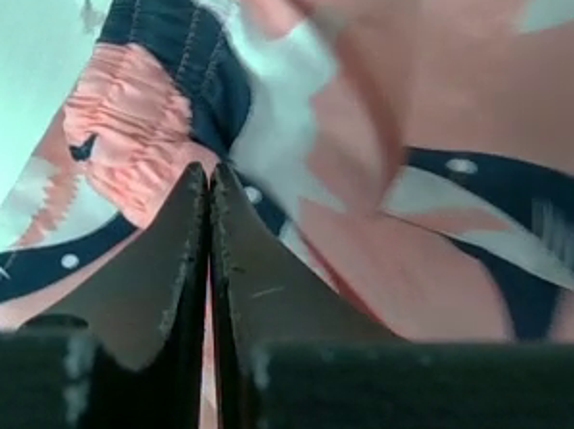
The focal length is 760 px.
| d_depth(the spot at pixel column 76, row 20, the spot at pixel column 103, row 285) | 0.18 m |
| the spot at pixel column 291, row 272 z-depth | 0.10 m |
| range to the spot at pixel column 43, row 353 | 0.03 m |
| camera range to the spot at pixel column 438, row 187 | 0.20 m |
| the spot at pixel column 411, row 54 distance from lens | 0.20 m |
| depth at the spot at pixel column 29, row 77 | 0.28 m |
